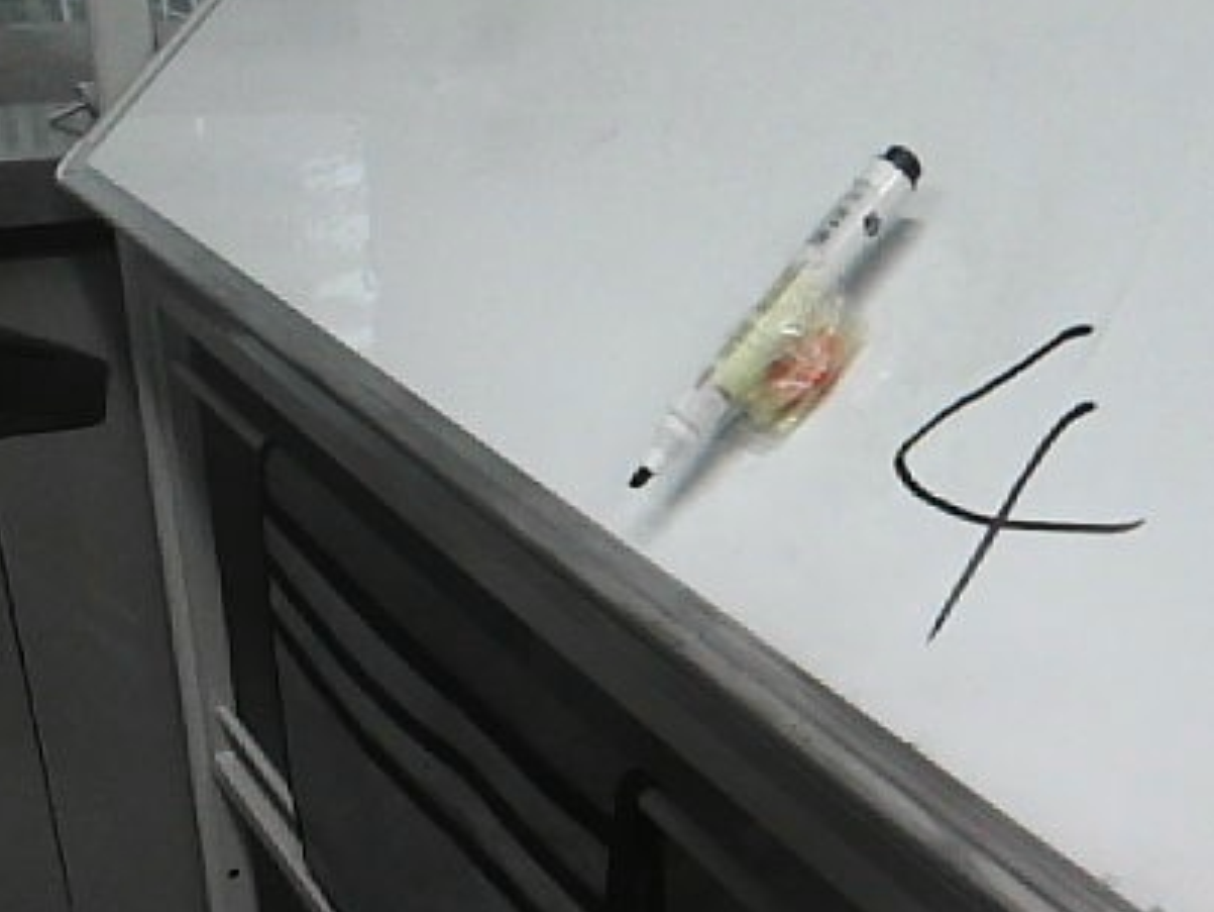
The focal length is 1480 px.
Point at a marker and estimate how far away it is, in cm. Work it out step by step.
Position in the image: (864, 213)
Edges: (668, 466), (917, 160)
Span in pixels = sqrt((917 - 668)^2 + (466 - 160)^2) = 395 px
Physical span: about 11.8 cm
Depth = focal length * physical span / span in pixels = 1480 * 11.8 / 395 = 44.2 cm
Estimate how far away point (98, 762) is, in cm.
115.9
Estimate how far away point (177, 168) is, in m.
0.81
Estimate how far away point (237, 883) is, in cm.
126.7
